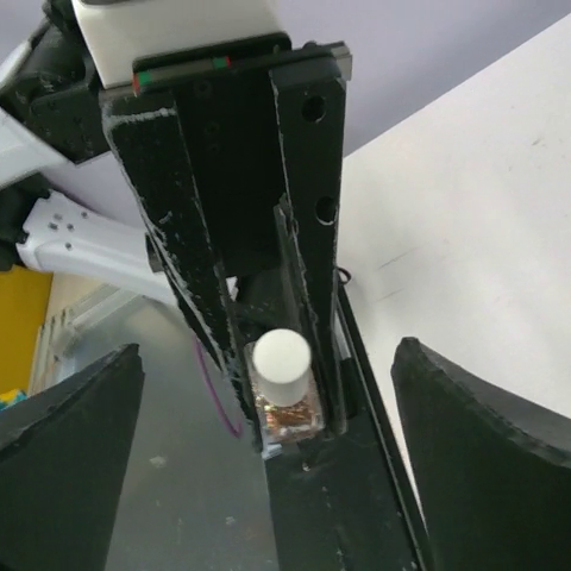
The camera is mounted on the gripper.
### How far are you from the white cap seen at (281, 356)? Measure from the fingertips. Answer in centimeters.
roughly 1.1 centimeters

